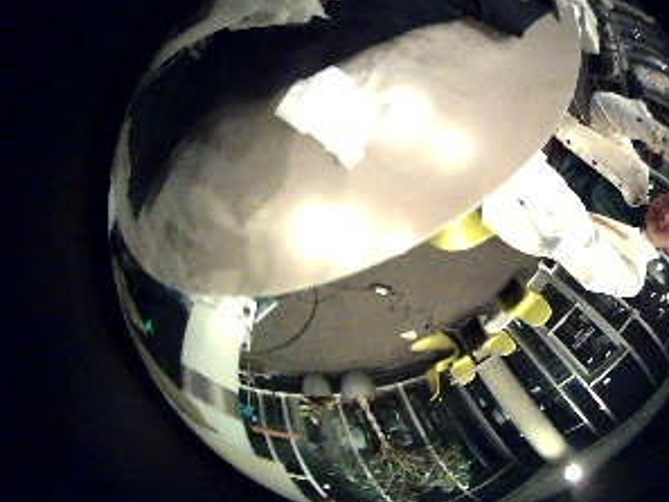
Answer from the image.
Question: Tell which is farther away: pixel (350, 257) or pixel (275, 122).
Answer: pixel (350, 257)

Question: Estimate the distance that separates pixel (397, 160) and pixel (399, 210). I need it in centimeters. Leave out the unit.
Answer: 3.5

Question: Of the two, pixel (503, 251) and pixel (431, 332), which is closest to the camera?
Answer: pixel (503, 251)

